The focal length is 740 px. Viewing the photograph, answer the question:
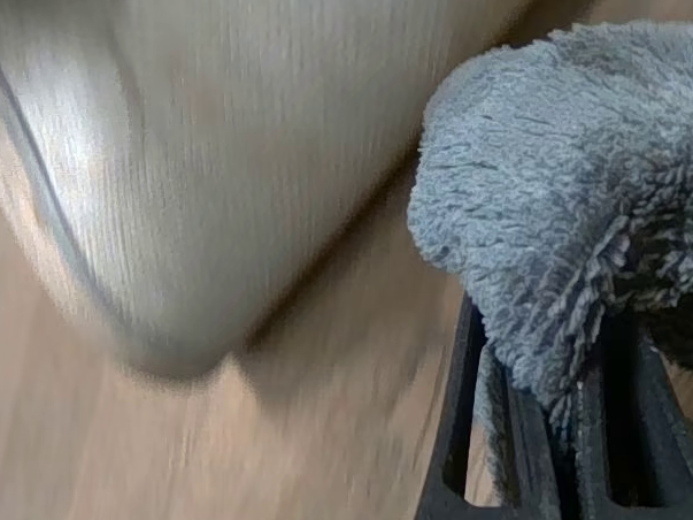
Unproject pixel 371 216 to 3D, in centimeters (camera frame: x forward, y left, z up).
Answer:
(39.2, -1.5, 2.2)

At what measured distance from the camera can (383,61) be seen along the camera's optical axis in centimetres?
26.6

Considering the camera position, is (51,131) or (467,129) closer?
(467,129)

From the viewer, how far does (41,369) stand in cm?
69.2

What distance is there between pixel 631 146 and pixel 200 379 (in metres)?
0.34

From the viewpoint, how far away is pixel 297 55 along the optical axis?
27.6cm

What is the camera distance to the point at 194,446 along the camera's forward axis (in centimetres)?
52.4

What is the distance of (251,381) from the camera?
47.6cm

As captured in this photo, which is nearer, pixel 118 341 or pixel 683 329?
pixel 683 329

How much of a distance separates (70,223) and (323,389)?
16.4 cm

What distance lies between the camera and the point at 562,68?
4.78 inches

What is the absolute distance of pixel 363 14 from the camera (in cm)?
25.8

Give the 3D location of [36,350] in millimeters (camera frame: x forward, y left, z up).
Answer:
(702, 263, -80)

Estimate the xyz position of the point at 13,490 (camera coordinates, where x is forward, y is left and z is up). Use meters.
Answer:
(0.747, 0.304, -0.216)

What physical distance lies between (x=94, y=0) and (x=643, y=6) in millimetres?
213

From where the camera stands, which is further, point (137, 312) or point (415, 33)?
point (137, 312)

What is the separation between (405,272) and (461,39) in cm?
14.7

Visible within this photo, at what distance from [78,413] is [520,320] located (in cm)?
60.3

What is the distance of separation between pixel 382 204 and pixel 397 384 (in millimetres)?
96

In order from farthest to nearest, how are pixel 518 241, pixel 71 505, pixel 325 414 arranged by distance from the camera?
1. pixel 71 505
2. pixel 325 414
3. pixel 518 241

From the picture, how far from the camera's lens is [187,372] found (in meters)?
0.40

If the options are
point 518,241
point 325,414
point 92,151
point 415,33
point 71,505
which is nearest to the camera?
point 518,241

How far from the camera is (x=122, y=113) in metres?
0.32
